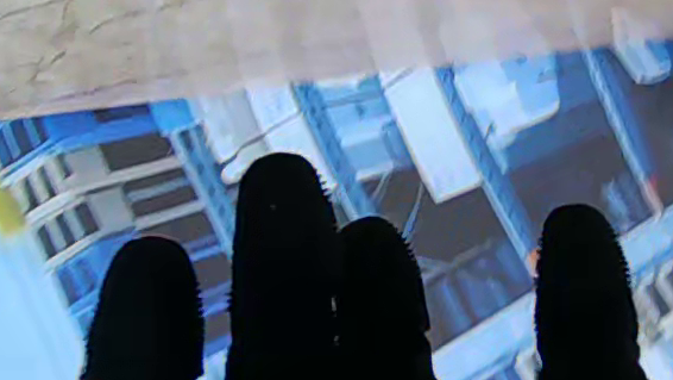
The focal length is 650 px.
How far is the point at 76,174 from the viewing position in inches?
16.06

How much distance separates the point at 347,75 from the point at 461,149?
12.5 cm

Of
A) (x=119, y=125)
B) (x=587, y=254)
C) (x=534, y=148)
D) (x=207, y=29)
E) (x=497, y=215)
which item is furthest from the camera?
(x=534, y=148)

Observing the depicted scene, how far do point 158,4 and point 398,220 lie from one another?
10.00 inches

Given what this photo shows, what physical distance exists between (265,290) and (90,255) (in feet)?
1.026

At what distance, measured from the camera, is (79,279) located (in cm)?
38.5

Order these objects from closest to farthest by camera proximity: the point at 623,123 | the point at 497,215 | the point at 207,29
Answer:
the point at 207,29 → the point at 497,215 → the point at 623,123

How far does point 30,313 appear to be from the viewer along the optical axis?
36.8 centimetres

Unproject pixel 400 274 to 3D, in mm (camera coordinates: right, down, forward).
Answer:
(12, 15, 116)

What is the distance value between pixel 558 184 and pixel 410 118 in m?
0.170

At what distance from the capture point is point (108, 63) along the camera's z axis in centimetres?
35.7

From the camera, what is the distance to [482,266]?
20.52 inches

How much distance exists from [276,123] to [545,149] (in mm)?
281

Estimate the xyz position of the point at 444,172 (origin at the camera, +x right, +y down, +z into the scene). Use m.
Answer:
(0.092, -0.015, 0.543)

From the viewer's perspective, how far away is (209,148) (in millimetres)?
454

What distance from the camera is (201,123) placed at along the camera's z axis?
1.500 ft

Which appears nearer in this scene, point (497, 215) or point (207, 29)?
point (207, 29)

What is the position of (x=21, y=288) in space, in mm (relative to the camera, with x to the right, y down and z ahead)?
(-167, 54, 371)

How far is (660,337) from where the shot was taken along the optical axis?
0.589m

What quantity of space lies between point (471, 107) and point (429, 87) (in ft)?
0.154

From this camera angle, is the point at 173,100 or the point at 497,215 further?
the point at 497,215

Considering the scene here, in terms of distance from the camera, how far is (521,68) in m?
0.651

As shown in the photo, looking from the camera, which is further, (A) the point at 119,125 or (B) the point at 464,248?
(B) the point at 464,248
